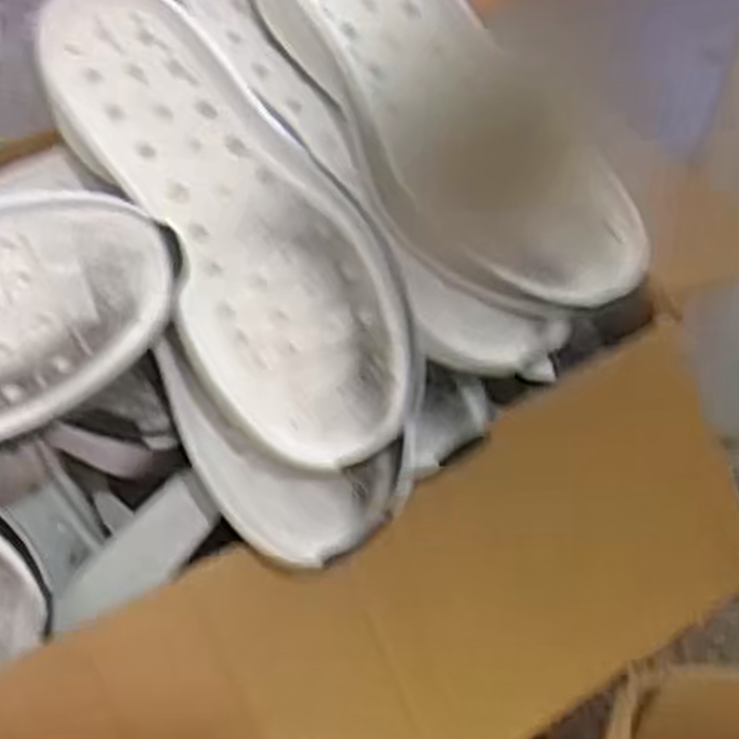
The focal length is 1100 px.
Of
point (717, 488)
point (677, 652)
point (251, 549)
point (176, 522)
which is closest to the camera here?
point (251, 549)

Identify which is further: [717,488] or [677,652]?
[677,652]

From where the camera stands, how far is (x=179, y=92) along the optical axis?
0.598m

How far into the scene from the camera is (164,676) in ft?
1.746

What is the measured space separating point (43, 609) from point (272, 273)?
0.201m

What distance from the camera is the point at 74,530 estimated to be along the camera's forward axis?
26.52 inches

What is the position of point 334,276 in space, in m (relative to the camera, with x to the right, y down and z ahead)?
(-0.018, -0.047, 0.558)

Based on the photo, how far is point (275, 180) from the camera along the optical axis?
22.72 inches

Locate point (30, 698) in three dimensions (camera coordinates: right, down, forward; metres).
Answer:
(-0.155, 0.151, 0.501)

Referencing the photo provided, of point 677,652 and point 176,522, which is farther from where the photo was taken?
point 677,652

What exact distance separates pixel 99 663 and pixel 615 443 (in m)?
0.312

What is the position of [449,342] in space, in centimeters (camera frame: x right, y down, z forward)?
(4.3, -1.4, 59.8)

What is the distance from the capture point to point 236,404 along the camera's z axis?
53.5 cm

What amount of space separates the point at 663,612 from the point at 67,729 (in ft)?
1.157

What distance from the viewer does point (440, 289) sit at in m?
0.607

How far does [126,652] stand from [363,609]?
125 millimetres

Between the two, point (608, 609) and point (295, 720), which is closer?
point (295, 720)

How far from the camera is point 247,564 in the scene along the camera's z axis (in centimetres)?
55.0

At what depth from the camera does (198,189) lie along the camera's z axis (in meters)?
0.576

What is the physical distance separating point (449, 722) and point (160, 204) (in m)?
0.314

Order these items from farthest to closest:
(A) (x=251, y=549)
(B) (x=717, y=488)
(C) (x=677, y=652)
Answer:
1. (C) (x=677, y=652)
2. (B) (x=717, y=488)
3. (A) (x=251, y=549)

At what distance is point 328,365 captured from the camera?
53.7cm

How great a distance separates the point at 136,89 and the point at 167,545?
24.8 cm
